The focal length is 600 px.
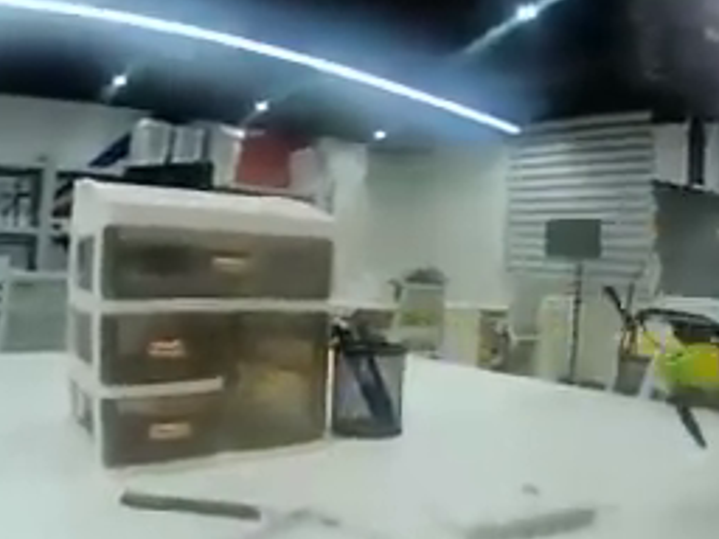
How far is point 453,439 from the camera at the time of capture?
0.635 metres

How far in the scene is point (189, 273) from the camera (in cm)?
48.9

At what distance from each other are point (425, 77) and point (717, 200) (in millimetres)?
3941

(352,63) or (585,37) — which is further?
(352,63)

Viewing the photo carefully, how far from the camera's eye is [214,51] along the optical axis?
4446mm

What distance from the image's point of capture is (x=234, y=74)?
485.4 cm

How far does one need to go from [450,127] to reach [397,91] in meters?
1.149

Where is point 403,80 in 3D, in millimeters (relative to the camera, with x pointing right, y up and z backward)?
(341, 1581, -4746)

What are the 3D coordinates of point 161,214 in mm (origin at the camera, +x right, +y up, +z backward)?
(-165, 47, -474)

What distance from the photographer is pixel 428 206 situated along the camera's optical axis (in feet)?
19.279

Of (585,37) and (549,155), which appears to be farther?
(549,155)

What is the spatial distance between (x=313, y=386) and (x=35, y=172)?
515.4cm

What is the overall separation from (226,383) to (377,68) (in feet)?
14.357

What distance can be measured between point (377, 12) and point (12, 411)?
3.604m

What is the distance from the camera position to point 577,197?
4952 mm

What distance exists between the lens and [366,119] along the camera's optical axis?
230.43 inches

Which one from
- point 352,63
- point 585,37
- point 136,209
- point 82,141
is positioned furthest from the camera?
point 82,141

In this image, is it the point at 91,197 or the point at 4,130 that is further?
the point at 4,130

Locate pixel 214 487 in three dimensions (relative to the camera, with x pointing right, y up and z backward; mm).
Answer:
(-120, -173, -446)

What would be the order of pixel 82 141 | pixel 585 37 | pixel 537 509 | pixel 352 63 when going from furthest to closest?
1. pixel 82 141
2. pixel 352 63
3. pixel 585 37
4. pixel 537 509

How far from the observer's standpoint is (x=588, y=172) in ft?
16.032

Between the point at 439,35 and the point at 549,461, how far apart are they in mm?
3864

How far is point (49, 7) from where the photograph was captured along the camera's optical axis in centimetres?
303.8
